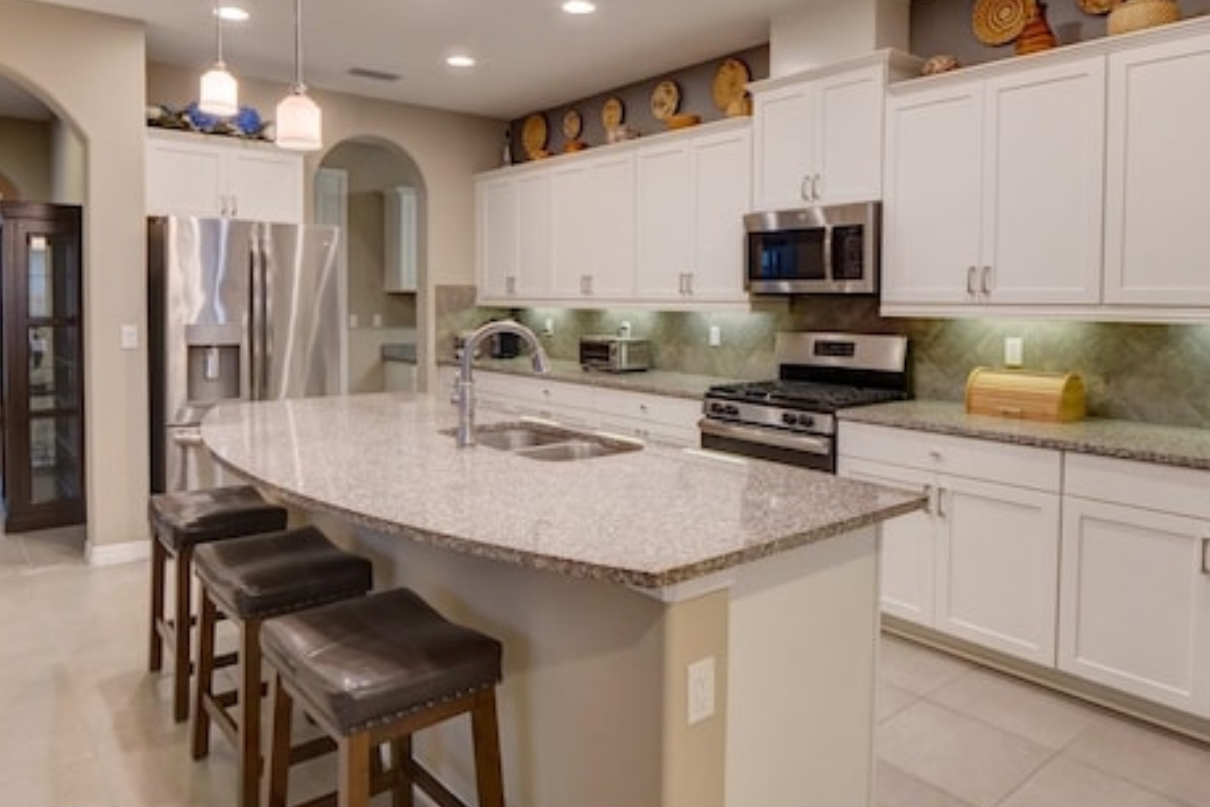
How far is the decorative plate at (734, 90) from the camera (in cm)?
471.1
